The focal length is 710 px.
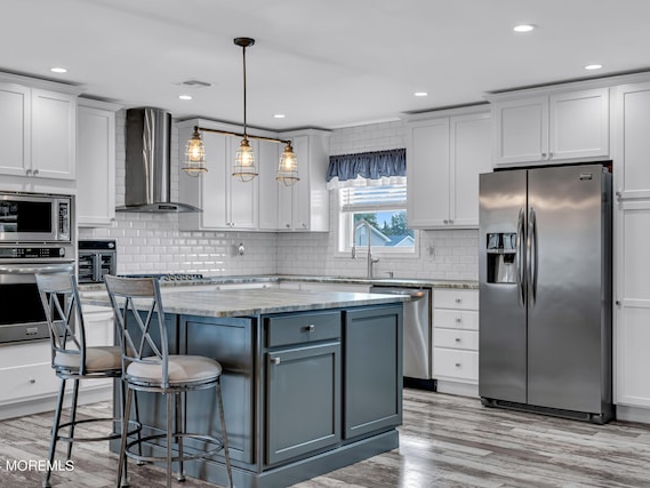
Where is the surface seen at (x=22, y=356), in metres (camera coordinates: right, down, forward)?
(-2.20, 0.81, 5.16)

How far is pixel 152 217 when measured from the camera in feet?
22.3

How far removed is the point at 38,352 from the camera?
5.24 m

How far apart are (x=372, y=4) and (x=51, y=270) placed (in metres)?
3.15

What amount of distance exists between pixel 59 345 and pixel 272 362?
1169mm

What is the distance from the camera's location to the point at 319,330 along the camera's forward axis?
12.4ft

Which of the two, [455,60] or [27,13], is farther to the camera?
[455,60]

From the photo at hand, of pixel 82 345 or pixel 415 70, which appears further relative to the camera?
pixel 415 70

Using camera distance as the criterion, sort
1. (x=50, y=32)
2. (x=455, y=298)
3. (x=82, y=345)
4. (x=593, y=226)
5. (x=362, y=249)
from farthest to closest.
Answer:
1. (x=362, y=249)
2. (x=455, y=298)
3. (x=593, y=226)
4. (x=50, y=32)
5. (x=82, y=345)

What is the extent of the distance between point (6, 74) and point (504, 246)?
3.87m

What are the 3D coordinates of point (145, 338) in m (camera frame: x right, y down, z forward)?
(-0.82, 0.43, 3.25)

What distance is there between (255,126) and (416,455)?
424 centimetres

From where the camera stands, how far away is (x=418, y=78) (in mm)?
5296

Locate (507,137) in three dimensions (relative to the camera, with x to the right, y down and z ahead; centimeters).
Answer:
(145, -84, 562)

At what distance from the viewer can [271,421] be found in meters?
3.51

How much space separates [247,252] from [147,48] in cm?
351

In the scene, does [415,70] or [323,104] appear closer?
[415,70]

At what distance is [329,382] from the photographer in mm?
3848

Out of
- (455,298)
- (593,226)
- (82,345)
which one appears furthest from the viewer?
(455,298)

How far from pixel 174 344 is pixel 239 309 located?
2.32 ft

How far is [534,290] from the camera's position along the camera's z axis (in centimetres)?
521

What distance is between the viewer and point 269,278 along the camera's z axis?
7.18 meters

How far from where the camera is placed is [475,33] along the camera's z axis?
4.20 m
